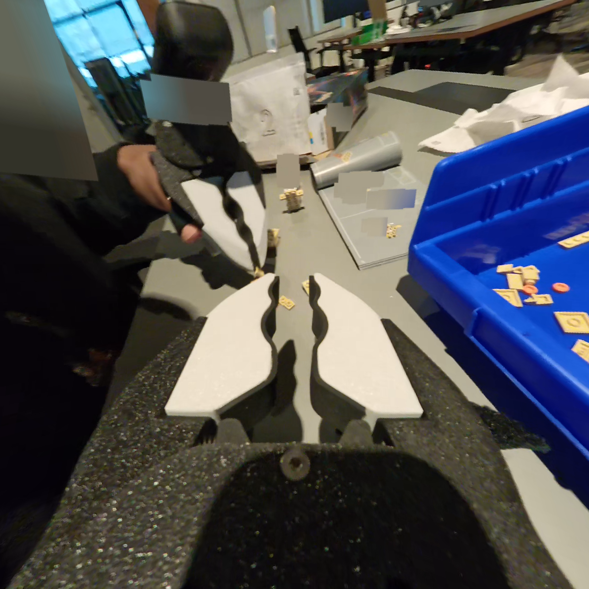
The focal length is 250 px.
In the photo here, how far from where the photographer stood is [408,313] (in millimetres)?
199

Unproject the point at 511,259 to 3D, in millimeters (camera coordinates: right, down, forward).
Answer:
(180, -29, 205)

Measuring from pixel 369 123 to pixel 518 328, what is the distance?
1.874ft

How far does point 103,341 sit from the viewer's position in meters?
0.249

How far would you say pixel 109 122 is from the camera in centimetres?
343.3

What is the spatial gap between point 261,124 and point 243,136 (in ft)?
0.158

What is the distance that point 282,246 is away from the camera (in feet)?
0.993

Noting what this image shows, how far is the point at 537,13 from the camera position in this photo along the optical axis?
5.386 ft

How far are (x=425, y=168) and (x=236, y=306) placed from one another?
37.2cm

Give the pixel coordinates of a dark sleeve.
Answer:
(79, 223)

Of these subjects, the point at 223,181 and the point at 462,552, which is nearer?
the point at 462,552

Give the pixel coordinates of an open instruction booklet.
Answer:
(366, 242)

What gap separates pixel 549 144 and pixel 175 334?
12.44 inches

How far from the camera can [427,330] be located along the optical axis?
18.5 centimetres

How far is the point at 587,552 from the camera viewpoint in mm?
103

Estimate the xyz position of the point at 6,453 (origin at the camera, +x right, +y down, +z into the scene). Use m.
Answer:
(-0.176, 0.097, 0.151)

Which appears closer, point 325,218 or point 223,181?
point 223,181

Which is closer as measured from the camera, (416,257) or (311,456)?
(311,456)

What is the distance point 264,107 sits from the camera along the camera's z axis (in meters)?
0.454

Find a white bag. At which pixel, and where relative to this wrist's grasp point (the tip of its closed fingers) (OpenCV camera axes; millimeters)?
(267, 111), offset (-49, -327, 312)

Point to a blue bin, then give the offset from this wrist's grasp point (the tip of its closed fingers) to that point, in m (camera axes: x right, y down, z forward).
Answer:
(446,248), offset (0.110, -0.024, 0.035)

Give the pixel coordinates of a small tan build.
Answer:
(291,199)
